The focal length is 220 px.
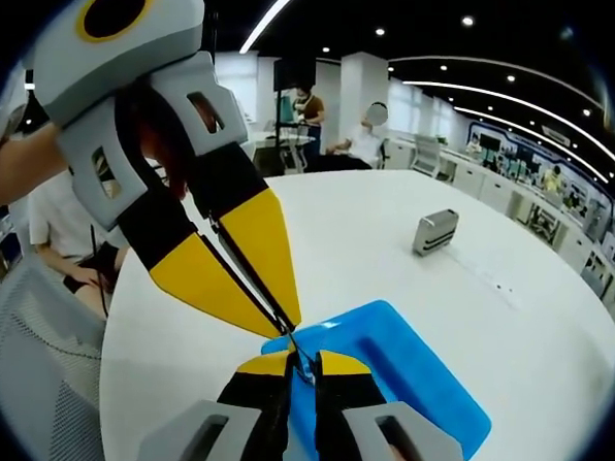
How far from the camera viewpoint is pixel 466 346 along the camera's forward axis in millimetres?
191

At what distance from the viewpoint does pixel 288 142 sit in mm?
1978

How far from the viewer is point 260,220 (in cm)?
7.1

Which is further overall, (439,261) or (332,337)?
(439,261)

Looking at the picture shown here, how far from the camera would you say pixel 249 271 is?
7.2cm

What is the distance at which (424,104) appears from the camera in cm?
418.7

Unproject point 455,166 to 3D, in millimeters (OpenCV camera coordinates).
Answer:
(1988, -891, 2352)

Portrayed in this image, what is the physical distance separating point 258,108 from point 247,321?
4.063m

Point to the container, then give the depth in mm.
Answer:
(402, 380), 159 mm

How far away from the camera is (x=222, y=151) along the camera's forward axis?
6.9 centimetres

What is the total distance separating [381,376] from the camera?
0.170 m

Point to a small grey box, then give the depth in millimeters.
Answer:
(435,230), 338 millimeters

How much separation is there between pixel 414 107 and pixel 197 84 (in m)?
5.637

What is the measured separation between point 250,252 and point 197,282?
2.0 centimetres

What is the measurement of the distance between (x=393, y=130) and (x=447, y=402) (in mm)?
5064

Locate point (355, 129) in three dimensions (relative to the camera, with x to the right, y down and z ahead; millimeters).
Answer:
(531, -1121, 2186)

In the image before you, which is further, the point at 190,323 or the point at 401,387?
the point at 190,323

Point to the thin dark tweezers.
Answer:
(304, 363)

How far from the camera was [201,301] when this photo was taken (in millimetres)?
62

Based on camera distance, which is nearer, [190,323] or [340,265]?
[190,323]
